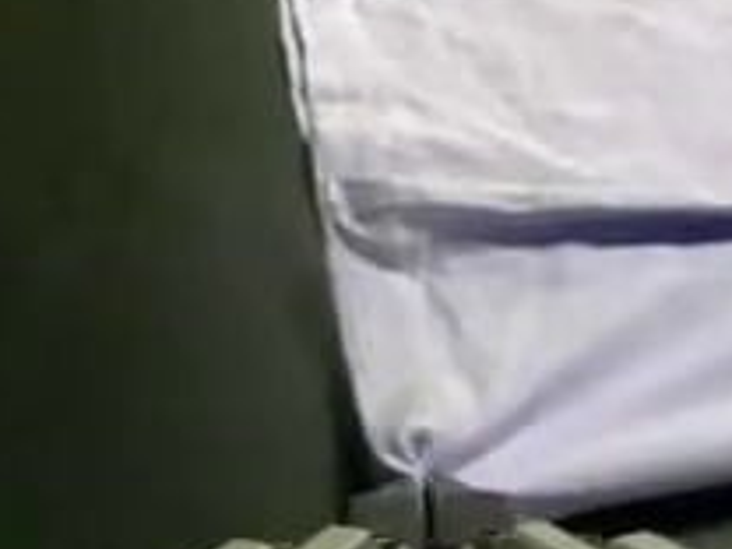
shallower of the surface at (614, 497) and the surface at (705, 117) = surface at (614, 497)
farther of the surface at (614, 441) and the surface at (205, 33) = surface at (205, 33)
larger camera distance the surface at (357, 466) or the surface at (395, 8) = surface at (395, 8)
